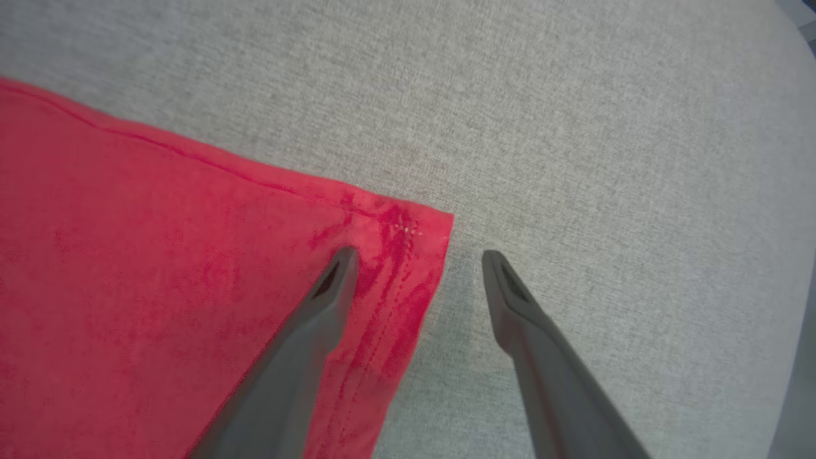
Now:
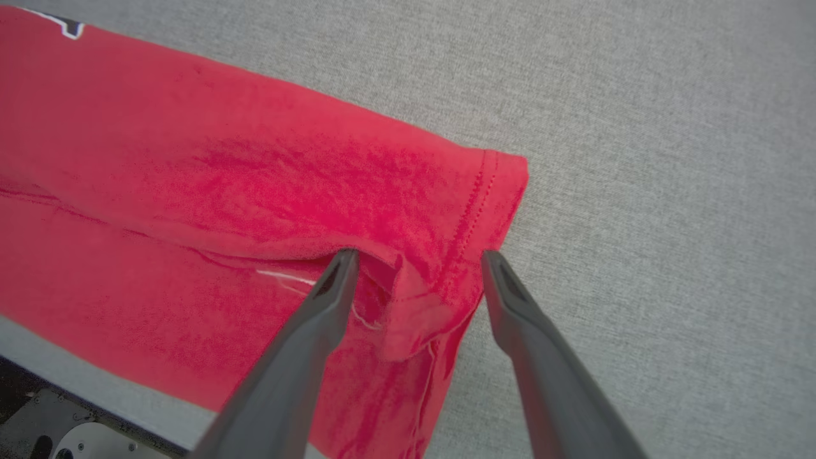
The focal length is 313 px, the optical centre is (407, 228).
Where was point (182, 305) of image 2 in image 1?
out of view
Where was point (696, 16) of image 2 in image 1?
[592, 231]
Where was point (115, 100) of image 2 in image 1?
out of view
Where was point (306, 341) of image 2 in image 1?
on the gripper
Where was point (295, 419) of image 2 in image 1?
on the gripper
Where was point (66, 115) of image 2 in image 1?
out of view
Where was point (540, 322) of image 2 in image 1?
on the gripper
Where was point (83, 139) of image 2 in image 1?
out of view
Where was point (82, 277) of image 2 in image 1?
out of view
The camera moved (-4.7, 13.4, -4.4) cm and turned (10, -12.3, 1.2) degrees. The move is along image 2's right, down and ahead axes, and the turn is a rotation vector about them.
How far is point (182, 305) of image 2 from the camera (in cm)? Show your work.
In image 1: out of view, so can't triangulate
Depth by eye ≈ 13.1 cm
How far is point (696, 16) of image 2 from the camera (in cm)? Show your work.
In image 1: (592, 231)
Lens distortion: too large to triangulate
Depth by eye ≈ 15.6 cm
